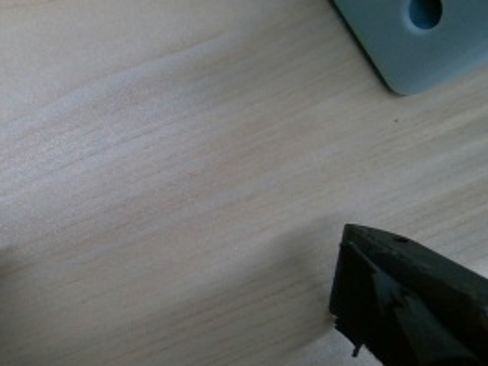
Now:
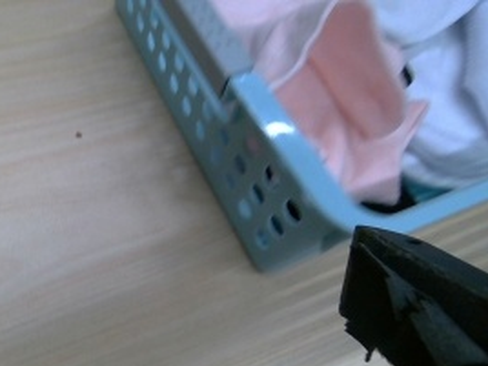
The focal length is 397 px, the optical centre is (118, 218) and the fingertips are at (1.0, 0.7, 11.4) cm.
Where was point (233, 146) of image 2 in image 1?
out of view
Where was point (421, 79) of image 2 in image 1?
out of view
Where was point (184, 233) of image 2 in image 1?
[257, 39]
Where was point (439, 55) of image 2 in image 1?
out of view
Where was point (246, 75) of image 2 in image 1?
out of view
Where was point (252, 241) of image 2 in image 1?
[379, 46]
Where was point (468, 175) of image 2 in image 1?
out of view
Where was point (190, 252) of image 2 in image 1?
[267, 69]
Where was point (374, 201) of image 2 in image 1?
out of view
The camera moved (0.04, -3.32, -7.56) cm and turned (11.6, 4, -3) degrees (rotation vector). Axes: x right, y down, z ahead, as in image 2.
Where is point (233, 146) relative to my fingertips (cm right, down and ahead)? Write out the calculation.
Match in image 1: out of view, so can't triangulate
Depth by eye ~ 17.0 cm
Right of the camera = (x - centre x) * depth / focal length = (233 - 118) * 17.0 / 397 = 4.9 cm
Down from the camera = (y - centre y) * depth / focal length = (146 - 218) * 17.0 / 397 = -3.1 cm
From the fingertips = (right, down, depth) - fingertips = (4.9, -3.1, 17.0) - (1.0, 0.7, 11.4) = (3.9, -3.8, 5.6) cm
Would closing now pinch that exact spot? no
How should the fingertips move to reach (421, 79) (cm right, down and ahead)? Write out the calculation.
Match in image 1: out of view, so can't triangulate
Depth by eye ~ 23.3 cm
Right of the camera ~ 18.0 cm
Down from the camera ~ -8.3 cm
From the fingertips = (right, down, depth) - fingertips = (18.0, -8.3, 23.3) - (1.0, 0.7, 11.4) = (17.0, -9.0, 11.9) cm
Would closing now pinch that exact spot? no
